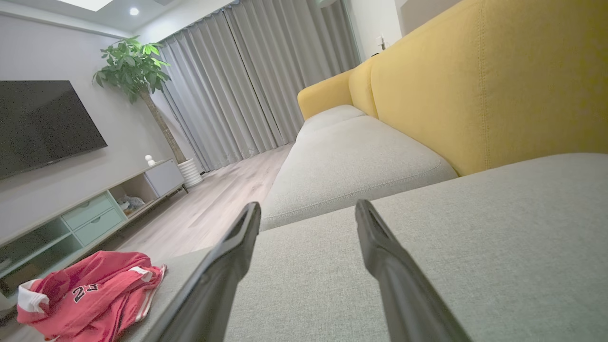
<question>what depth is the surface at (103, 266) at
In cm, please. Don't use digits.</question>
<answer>Forty centimetres.</answer>
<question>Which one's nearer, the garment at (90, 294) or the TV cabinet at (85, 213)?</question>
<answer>The garment.</answer>
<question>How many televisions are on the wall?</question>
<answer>One</answer>
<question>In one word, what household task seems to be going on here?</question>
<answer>Tidying</answer>
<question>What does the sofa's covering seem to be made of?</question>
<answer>It seems to be made of woven fabric.</answer>
